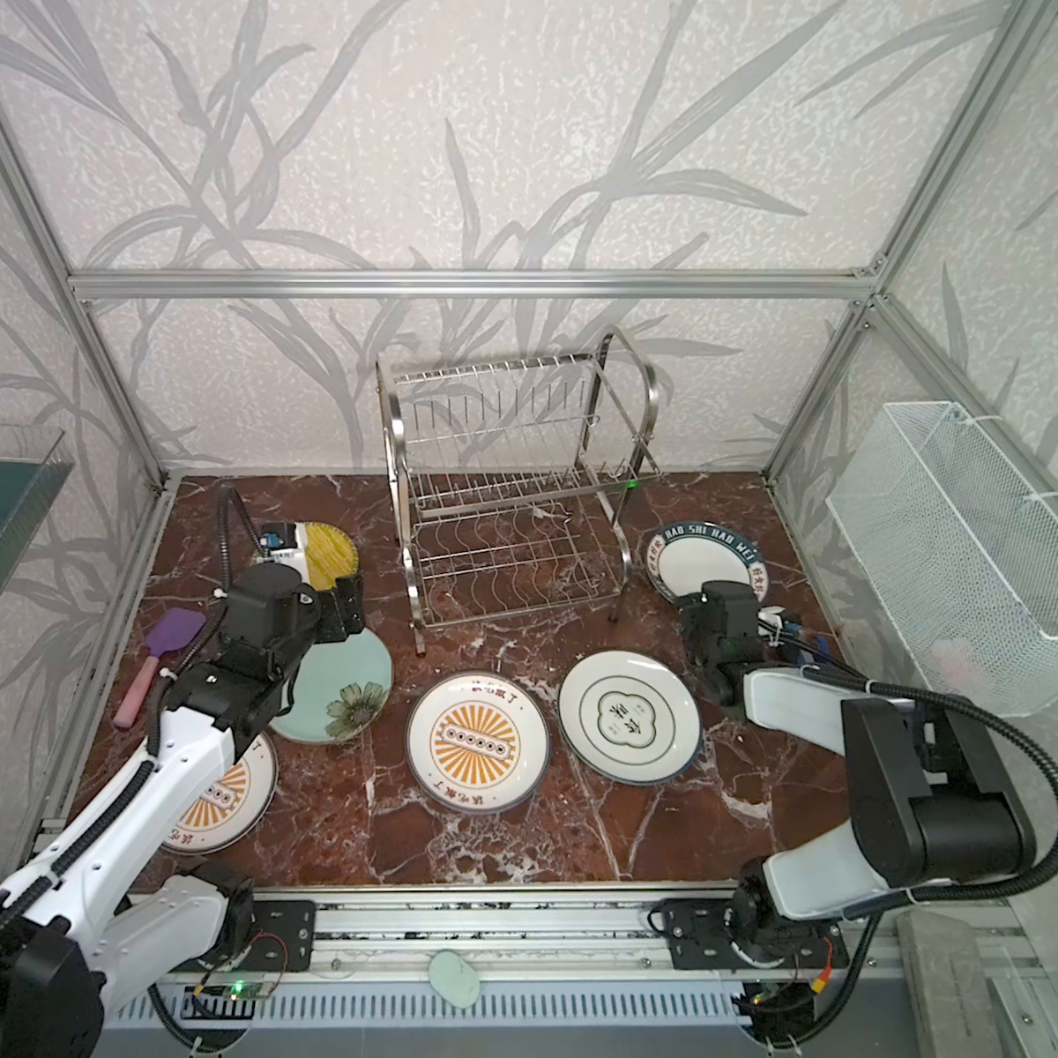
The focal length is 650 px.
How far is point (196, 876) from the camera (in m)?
0.66
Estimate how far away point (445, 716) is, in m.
0.93
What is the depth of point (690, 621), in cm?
87.8
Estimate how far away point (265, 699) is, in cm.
58.3
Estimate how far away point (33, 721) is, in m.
0.92
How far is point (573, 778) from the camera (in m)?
0.88
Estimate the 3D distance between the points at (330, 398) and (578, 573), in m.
0.53
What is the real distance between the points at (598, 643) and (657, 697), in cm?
11.8
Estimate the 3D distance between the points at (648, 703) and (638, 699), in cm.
1.4
